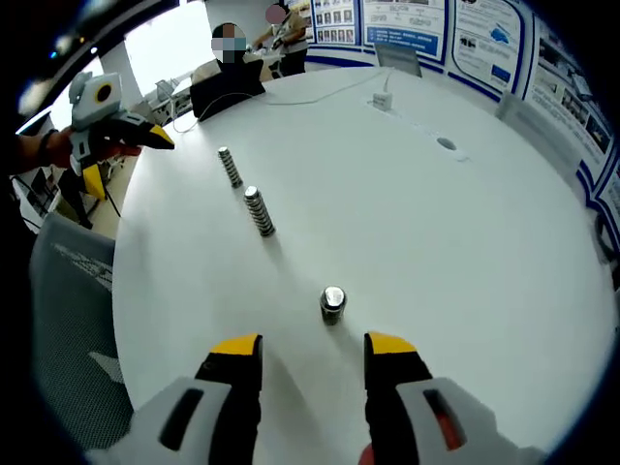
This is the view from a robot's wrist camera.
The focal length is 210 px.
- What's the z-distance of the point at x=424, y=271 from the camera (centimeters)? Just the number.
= 16.9
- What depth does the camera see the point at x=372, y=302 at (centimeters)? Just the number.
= 16.0
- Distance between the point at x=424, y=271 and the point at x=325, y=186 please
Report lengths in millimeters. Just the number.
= 146
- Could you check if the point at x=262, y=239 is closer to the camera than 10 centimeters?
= no
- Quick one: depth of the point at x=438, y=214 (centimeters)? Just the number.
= 20.4
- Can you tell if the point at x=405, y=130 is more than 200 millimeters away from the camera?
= yes
